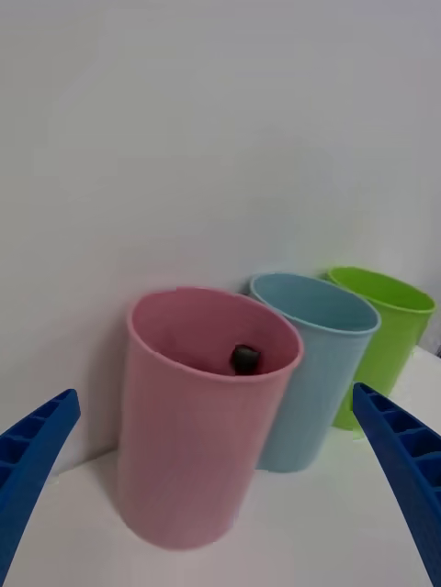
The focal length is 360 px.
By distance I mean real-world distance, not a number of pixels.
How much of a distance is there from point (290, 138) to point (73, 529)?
48.5 centimetres

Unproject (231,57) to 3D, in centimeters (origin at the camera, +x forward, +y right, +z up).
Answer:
(33.8, 1.2, 22.5)

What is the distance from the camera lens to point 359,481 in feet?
1.572

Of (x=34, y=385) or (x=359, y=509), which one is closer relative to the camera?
(x=34, y=385)

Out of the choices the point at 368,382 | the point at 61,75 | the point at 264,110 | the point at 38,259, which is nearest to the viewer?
the point at 61,75

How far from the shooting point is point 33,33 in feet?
0.795

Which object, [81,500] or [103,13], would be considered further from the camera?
[81,500]

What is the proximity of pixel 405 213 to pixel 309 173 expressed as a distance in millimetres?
319

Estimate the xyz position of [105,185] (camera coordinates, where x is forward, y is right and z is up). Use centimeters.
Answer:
(31.4, -9.9, 9.6)

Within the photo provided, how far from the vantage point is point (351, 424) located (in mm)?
564

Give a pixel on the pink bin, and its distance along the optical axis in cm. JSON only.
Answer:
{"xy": [197, 440], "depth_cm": 30.0}

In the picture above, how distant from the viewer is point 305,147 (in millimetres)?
447

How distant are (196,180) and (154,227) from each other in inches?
2.55

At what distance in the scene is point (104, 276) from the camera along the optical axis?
13.80 inches

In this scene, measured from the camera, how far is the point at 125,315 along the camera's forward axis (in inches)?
15.13

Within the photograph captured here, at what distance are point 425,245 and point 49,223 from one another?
0.790 m

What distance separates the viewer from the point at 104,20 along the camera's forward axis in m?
0.264

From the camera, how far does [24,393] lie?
0.349m
